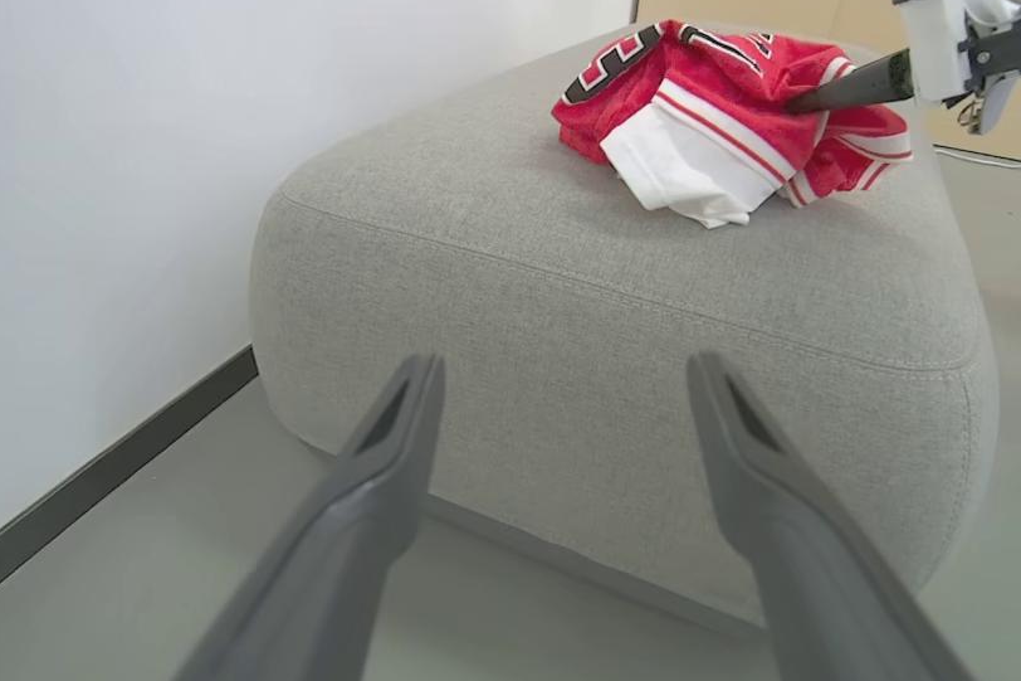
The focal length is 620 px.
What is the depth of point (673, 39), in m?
0.38
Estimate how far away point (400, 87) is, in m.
0.84
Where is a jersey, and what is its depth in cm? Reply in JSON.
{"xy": [704, 113], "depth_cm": 37.1}
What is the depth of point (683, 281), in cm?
36.1
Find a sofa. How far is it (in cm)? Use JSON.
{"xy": [591, 290], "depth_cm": 36.7}
